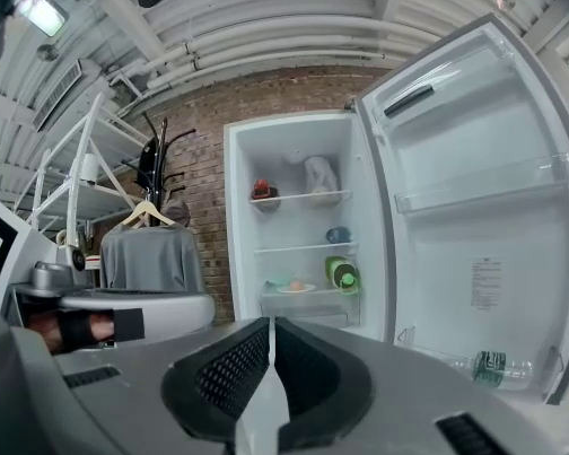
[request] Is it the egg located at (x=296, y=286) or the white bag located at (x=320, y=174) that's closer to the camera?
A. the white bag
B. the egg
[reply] B. the egg
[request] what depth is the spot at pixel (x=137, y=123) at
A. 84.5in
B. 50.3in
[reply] B. 50.3in
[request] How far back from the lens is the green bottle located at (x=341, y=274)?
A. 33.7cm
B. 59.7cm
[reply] B. 59.7cm
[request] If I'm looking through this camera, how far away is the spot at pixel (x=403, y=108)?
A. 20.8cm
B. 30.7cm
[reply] B. 30.7cm
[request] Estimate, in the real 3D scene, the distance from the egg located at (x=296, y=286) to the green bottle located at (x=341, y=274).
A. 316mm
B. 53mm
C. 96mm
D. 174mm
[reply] D. 174mm
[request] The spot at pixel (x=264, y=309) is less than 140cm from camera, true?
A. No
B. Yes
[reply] B. Yes
